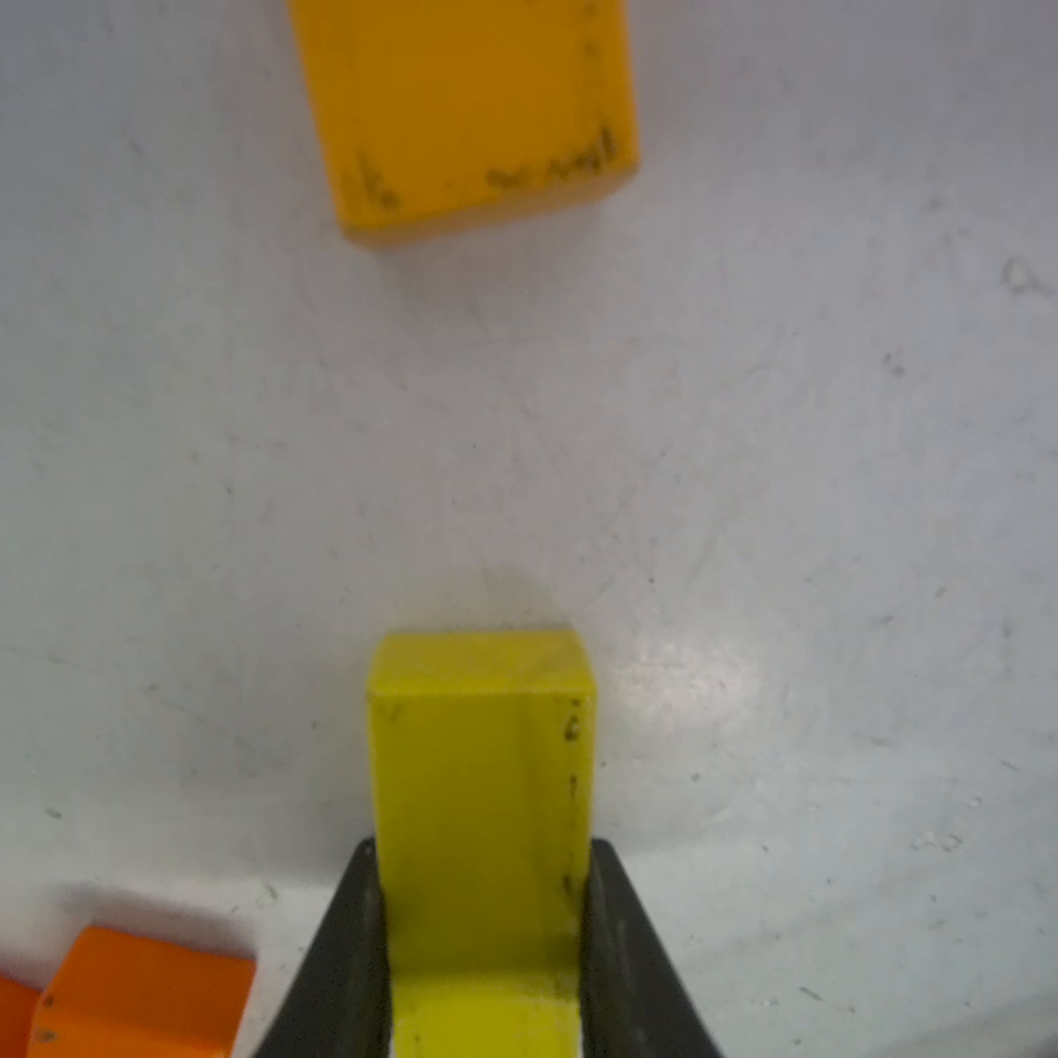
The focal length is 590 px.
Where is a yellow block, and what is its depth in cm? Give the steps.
Location: (479, 699)
Edge pixels: (376, 844), (588, 844)
Size in the image = 588 - 376 = 212 px
Physical size ≈ 2.7 cm
Depth = focal length · physical size / size in the image = 590 · 2.7 / 212 = 7.5 cm
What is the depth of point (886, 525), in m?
0.081
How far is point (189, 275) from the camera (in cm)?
6.7
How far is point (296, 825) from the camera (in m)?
0.093
